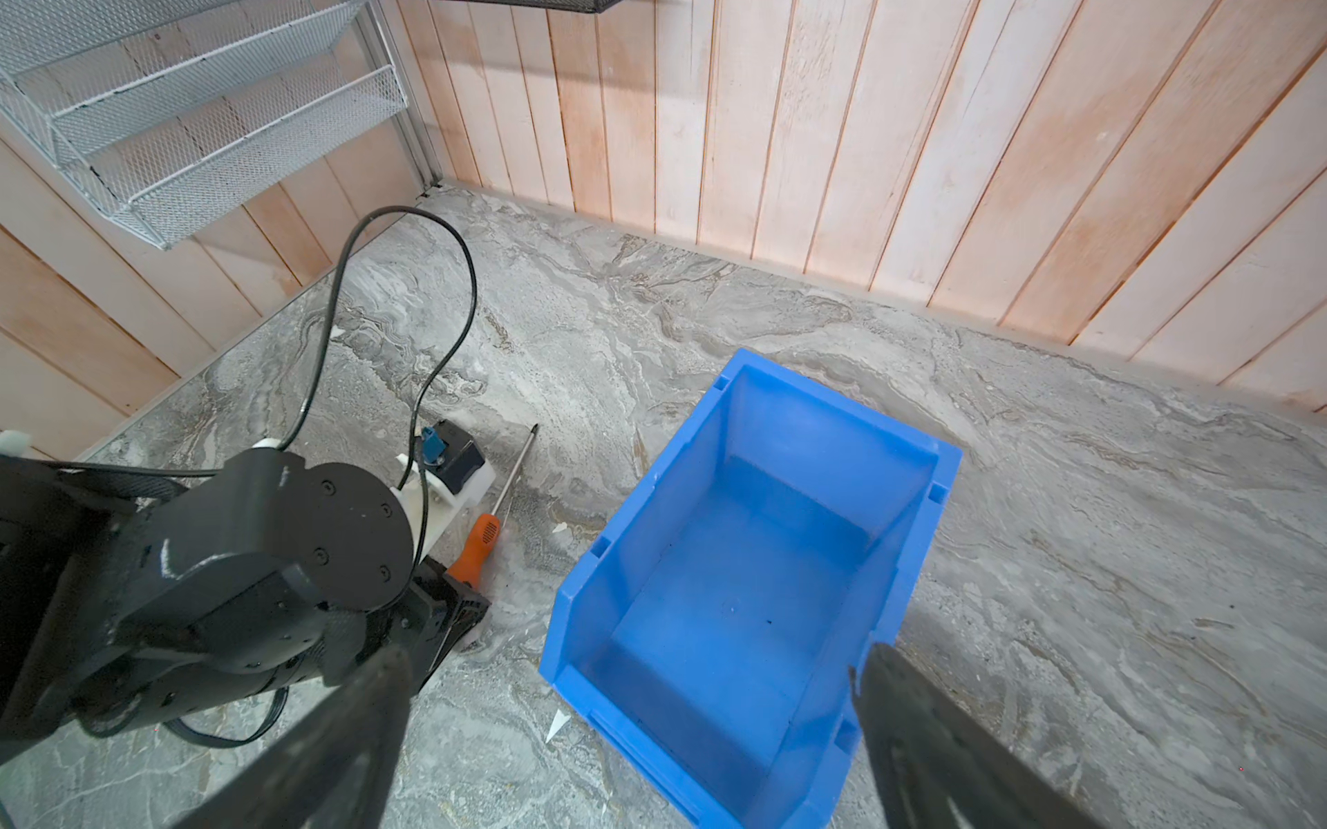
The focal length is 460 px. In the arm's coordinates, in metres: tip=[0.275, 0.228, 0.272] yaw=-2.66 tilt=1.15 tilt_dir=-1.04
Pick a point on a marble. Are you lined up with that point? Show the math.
Marble: pixel (1117, 617)
Where the gripper would land if it went straight down: (665, 757)
Gap right in the picture ≈ 0.313 m
Gap up in the picture ≈ 0.074 m
Picture right, in the arm's axes = (cos(yaw), sin(yaw)) = (cos(-2.66), sin(-2.66)) = (-0.886, -0.463)
Picture up, in the arm's axes = (-sin(yaw), cos(yaw)) = (0.463, -0.886)
Move = gap right × picture right + gap up × picture up = 0.313 × (-0.886, -0.463) + 0.074 × (0.463, -0.886) = (-0.243, -0.210) m
Target = tip + move = (0.275, 0.228) + (-0.243, -0.210) = (0.032, 0.018) m
Length of the move = √((-0.243)² + (-0.210)²) = 0.321 m
Lined up (within 0.02 m)? 0.321 ≥ 0.02, so no
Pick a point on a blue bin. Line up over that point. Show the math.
Blue bin: pixel (739, 585)
Where the gripper would land if it went straight down: (665, 757)
Gap right in the picture ≈ 0.059 m
Gap up in the picture ≈ 0.101 m
Picture right, in the arm's axes = (cos(yaw), sin(yaw)) = (cos(-2.66), sin(-2.66)) = (-0.886, -0.463)
Picture up, in the arm's axes = (-sin(yaw), cos(yaw)) = (0.463, -0.886)
Move = gap right × picture right + gap up × picture up = 0.059 × (-0.886, -0.463) + 0.101 × (0.463, -0.886) = (-0.006, -0.117) m
Target = tip + move = (0.275, 0.228) + (-0.006, -0.117) = (0.269, 0.111) m
Length of the move = √((-0.006)² + (-0.117)²) = 0.117 m
Lined up before moving (within 0.02 m)? 0.117 ≥ 0.02, so no
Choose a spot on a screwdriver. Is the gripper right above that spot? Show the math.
Screwdriver: pixel (481, 542)
Where the gripper would land if it went straight down: (665, 757)
Gap right in the picture ≈ -0.142 m
Gap up in the picture ≈ 0.135 m
Picture right, in the arm's axes = (cos(yaw), sin(yaw)) = (cos(-2.66), sin(-2.66)) = (-0.886, -0.463)
Picture up, in the arm's axes = (-sin(yaw), cos(yaw)) = (0.463, -0.886)
Move = gap right × picture right + gap up × picture up = -0.142 × (-0.886, -0.463) + 0.135 × (0.463, -0.886) = (0.188, -0.054) m
Target = tip + move = (0.275, 0.228) + (0.188, -0.054) = (0.463, 0.174) m
Length of the move = √(0.188² + (-0.054)²) = 0.196 m
Lined up (within 0.02 m)? 0.196 ≥ 0.02, so no
